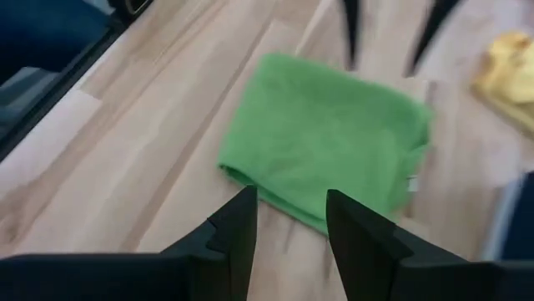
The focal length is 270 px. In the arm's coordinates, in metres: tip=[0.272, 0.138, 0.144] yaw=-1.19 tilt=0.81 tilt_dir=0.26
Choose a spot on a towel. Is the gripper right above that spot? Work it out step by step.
Towel: at (329, 132)
Where the gripper would land: (258, 242)
Offset right in the picture ~ 0.074 m
Offset up in the picture ~ 0.112 m
Picture right, in the arm's axes = (cos(yaw), sin(yaw)) = (cos(-1.19), sin(-1.19)) = (0.372, -0.928)
Picture up, in the arm's axes = (-sin(yaw), cos(yaw)) = (0.928, 0.372)
Move = offset right * picture right + offset up * picture up = 0.074 * (0.372, -0.928) + 0.112 * (0.928, 0.372) = (0.131, -0.027) m
Target = tip + move = (0.272, 0.138) + (0.131, -0.027) = (0.403, 0.111) m
Length of the move = sqrt(0.131**2 + (-0.027)**2) = 0.134 m
Lined up (within 0.02 m)? 0.134 >= 0.02, so no
